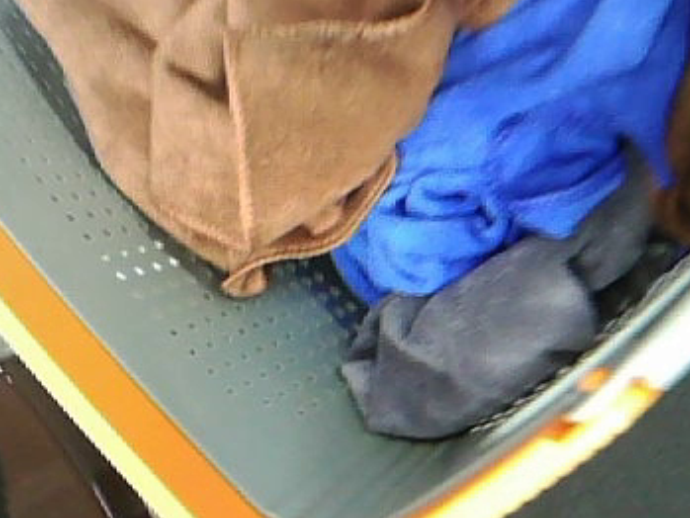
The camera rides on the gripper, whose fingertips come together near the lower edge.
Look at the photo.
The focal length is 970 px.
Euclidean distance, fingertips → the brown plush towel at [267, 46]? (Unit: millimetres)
It measures 216 mm.

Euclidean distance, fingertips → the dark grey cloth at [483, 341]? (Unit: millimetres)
It measures 211 mm.

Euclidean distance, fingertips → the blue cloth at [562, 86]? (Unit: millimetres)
It measures 214 mm.

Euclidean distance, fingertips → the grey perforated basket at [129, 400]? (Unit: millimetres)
It measures 192 mm.

